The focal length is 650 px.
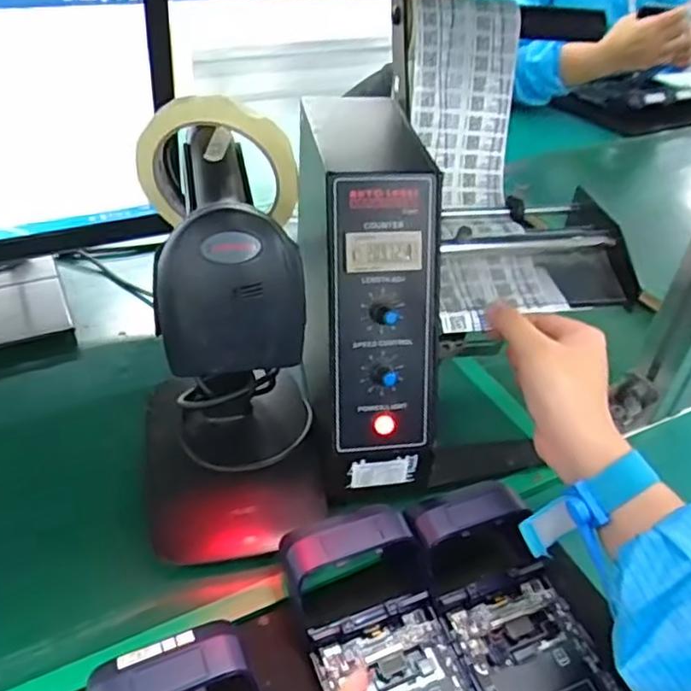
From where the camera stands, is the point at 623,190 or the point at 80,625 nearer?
the point at 80,625

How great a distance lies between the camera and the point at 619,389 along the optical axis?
584mm

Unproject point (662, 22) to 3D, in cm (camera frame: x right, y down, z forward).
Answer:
(49.8, -50.8, 101.1)

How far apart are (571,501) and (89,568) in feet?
0.975

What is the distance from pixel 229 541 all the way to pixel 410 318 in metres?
0.186

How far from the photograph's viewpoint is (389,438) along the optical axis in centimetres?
43.5

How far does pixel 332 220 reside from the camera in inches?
15.43

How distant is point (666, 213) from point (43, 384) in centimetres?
111.9

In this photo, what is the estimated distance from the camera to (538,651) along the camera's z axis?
39.1 cm

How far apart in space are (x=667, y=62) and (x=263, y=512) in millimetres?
1119

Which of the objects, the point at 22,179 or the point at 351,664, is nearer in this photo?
the point at 351,664

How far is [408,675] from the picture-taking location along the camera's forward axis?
0.370m

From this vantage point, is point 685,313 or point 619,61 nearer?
point 685,313

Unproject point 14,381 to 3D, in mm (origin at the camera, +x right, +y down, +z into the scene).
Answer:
(-276, 30, 540)

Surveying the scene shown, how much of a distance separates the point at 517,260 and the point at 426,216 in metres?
0.099

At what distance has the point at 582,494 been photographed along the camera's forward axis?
1.171 ft

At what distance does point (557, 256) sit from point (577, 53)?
80.9 centimetres

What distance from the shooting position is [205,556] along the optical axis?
415 mm

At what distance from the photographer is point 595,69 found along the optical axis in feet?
3.640

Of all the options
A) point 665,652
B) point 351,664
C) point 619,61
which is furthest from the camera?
point 619,61

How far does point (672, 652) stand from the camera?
1.053ft

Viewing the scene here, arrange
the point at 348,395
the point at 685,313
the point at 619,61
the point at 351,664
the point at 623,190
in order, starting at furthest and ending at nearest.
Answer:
the point at 623,190, the point at 619,61, the point at 685,313, the point at 348,395, the point at 351,664

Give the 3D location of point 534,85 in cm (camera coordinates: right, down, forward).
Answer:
(34.4, -47.3, 117.3)
